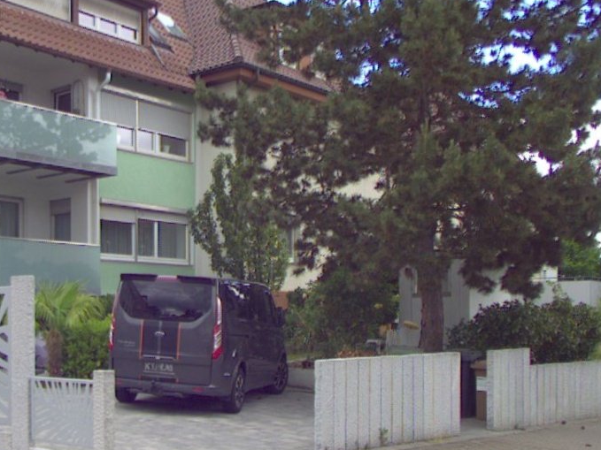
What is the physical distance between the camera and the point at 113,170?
798 inches

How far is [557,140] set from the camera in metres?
13.4

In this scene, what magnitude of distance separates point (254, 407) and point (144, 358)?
2.05 m

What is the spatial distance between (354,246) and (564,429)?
4.14 metres

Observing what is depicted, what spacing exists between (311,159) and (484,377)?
172 inches

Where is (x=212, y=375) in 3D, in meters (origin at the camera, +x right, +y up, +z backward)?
(-1.24, -2.05, -12.45)

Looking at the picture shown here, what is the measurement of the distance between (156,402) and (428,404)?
13.3ft

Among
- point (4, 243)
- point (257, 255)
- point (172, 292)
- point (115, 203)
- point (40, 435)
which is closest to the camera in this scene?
point (40, 435)

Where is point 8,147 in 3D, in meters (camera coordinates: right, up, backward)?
(-6.00, 1.61, -17.64)

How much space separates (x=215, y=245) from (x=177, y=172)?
2.72 m

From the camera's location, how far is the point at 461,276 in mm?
17455

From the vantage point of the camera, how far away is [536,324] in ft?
50.9

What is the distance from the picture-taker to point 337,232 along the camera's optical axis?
1517 cm

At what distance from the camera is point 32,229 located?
21.0 m

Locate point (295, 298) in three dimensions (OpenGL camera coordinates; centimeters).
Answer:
(-17, -175, -2222)

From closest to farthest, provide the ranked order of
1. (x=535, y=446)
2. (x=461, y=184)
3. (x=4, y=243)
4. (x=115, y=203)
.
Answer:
(x=535, y=446) → (x=461, y=184) → (x=4, y=243) → (x=115, y=203)

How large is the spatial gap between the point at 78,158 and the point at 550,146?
983 centimetres

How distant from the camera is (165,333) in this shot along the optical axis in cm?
1247

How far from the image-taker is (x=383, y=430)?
11.2 m

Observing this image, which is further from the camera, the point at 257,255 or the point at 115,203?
the point at 257,255

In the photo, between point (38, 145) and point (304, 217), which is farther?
point (38, 145)

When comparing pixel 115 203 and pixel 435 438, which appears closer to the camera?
pixel 435 438

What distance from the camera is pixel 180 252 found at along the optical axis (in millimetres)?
24305
